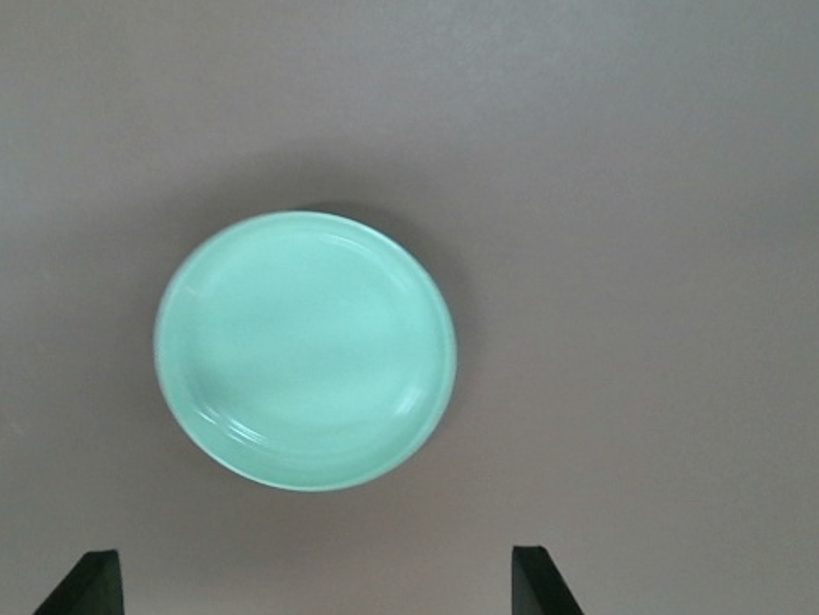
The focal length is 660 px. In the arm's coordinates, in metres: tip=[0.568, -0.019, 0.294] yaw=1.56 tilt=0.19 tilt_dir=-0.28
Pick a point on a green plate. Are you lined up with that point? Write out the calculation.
Green plate: pixel (306, 351)
Where the gripper would land: (361, 280)
Offset right in the picture ≈ -0.039 m
Offset up in the picture ≈ -0.051 m
Picture right, in the arm's axes = (cos(yaw), sin(yaw)) = (cos(1.56), sin(1.56)) = (0.011, 1.000)
Picture up, in the arm's axes = (-sin(yaw), cos(yaw)) = (-1.000, 0.011)
Move = offset right × picture right + offset up × picture up = -0.039 × (0.011, 1.000) + (-0.051) × (-1.000, 0.011) = (0.051, -0.040) m
Target = tip + move = (0.568, -0.019) + (0.051, -0.040) = (0.619, -0.059) m
Distance to move = √(0.051² + (-0.040)²) = 0.065 m
Lined up (within 0.02 m)? 0.065 ≥ 0.02, so no
